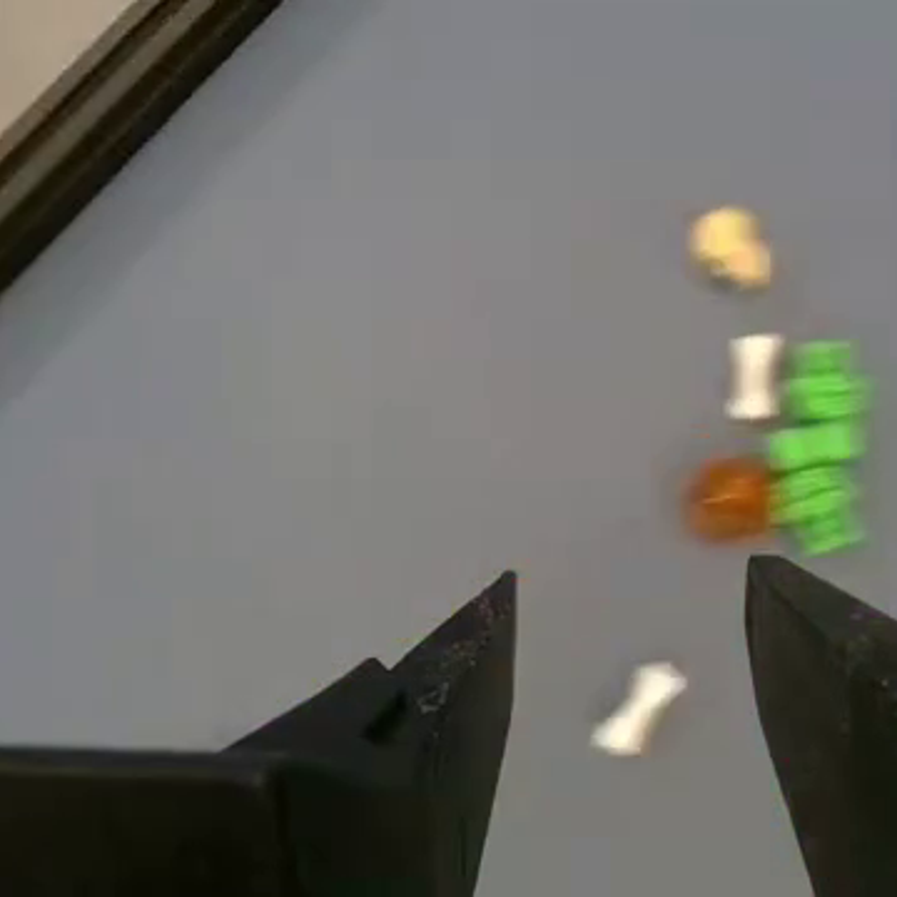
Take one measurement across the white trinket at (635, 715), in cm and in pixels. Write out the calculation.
Actual size ≈ 2.9 cm
Edge pixels: (609, 754), (671, 663)
Size in pixels = √((671 - 609)² + (754 - 663)²) = 110 px
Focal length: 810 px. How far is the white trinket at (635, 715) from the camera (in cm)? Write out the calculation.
Distance = focal length × actual size / size in pixels = 810 × 2.9 / 110 = 21.4 cm
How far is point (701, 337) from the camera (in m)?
0.236
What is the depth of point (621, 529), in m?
0.225
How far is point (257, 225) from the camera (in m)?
0.244
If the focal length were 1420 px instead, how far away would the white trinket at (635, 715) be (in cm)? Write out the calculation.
Distance = focal length × actual size / size in pixels = 1420 × 2.9 / 110 = 37.4 cm
